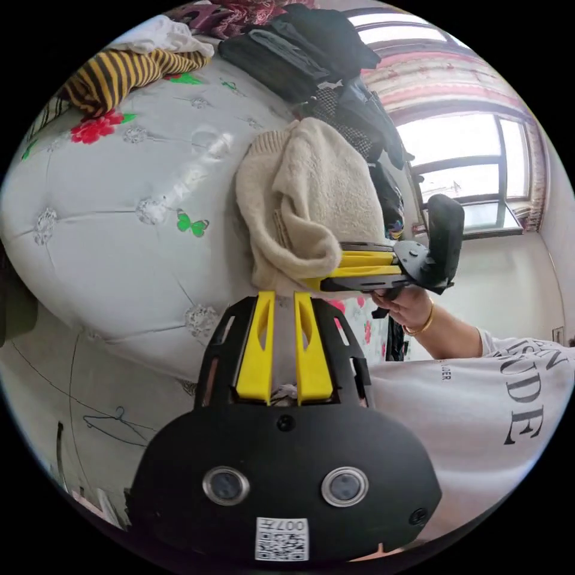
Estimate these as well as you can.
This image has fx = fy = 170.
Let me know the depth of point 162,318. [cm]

About 13.1 cm.

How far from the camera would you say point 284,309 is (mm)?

Approximately 253 mm.

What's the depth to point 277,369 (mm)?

I'd say 231 mm.

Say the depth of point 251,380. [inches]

That's 2.6 in.

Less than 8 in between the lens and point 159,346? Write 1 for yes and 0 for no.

1

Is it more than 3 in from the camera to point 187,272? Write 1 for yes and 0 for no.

1

